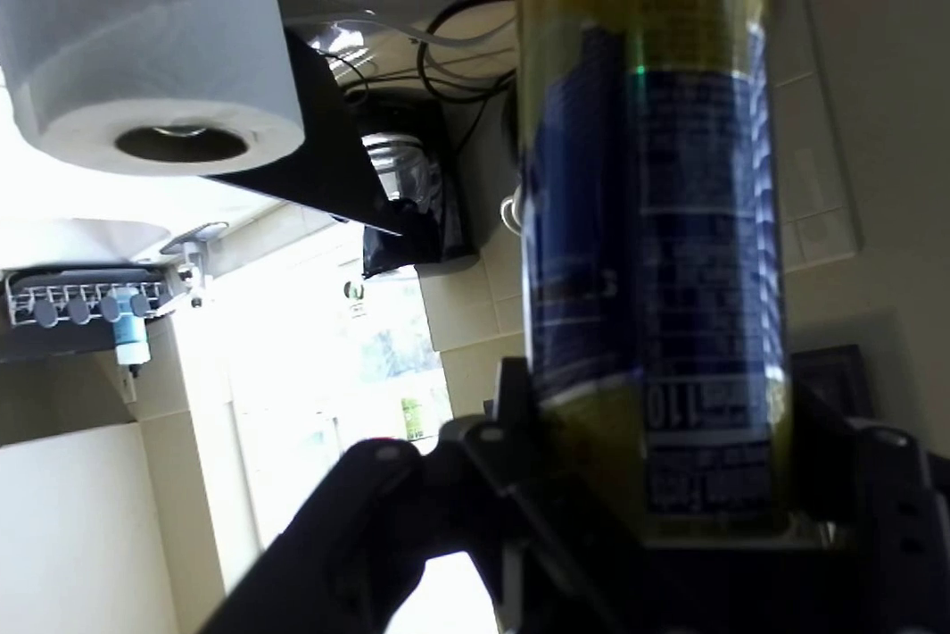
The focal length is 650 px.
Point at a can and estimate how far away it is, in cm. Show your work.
Location: (651, 257)
Edges: (525, 276), (778, 259)
Apparent size = √((778 − 525)² + (276 − 259)²) = 254 px
Actual size ≈ 5.0 cm
Distance from the camera = focal length × actual size ÷ apparent size = 650 × 5.0 ÷ 254 = 12.8 cm
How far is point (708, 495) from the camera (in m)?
0.12
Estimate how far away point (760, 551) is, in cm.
9.5
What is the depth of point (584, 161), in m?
0.13
